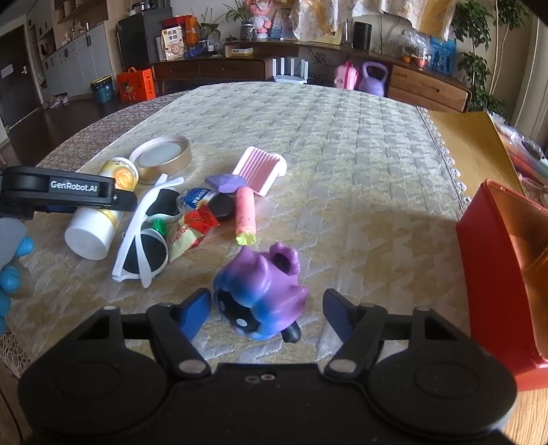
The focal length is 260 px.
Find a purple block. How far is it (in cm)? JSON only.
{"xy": [227, 182], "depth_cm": 22.2}
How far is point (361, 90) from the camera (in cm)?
135.8
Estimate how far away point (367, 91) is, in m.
1.334
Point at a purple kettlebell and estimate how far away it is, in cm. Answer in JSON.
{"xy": [372, 85], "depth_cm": 128.8}
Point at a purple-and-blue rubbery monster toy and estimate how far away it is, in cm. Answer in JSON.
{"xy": [259, 295], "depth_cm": 12.3}
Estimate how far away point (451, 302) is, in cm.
16.3
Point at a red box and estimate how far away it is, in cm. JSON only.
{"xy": [136, 84], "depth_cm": 183.6}
